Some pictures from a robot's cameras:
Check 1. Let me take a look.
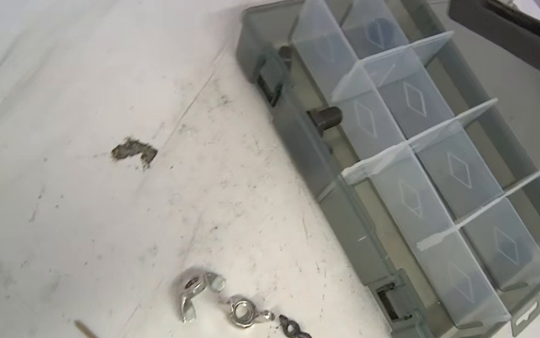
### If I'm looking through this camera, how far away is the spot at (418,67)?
0.366 m

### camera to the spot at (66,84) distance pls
0.323 m

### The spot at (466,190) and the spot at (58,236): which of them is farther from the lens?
The spot at (466,190)

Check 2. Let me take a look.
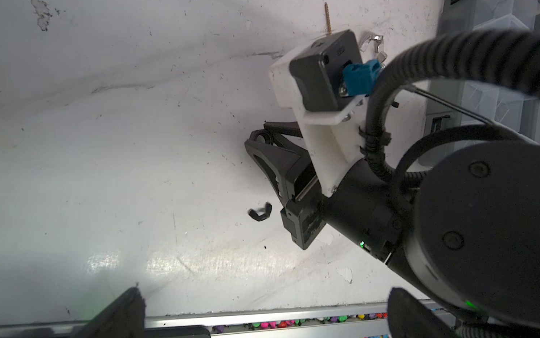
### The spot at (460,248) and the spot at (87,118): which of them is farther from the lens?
The spot at (87,118)

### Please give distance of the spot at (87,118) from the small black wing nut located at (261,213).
0.184 m

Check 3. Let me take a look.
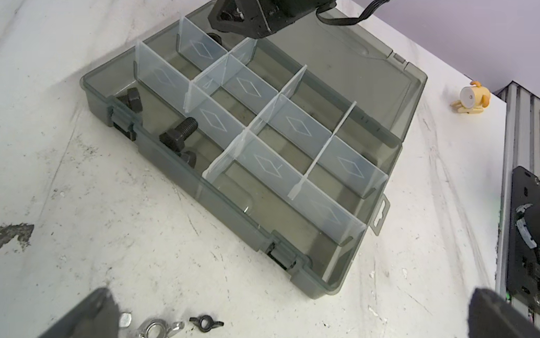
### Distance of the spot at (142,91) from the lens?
0.402 m

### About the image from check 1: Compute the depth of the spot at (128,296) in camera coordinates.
0.268 m

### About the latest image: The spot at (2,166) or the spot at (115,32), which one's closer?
The spot at (2,166)

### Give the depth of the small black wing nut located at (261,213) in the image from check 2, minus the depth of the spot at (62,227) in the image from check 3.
-0.051 m

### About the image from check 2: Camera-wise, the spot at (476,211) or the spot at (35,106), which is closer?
The spot at (476,211)

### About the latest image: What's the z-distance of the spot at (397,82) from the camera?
0.535 m

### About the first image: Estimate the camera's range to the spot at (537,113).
0.482 m

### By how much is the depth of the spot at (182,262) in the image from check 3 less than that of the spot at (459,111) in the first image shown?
0.070 m

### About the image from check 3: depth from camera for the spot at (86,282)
0.315 m

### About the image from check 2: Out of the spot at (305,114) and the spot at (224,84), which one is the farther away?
The spot at (224,84)

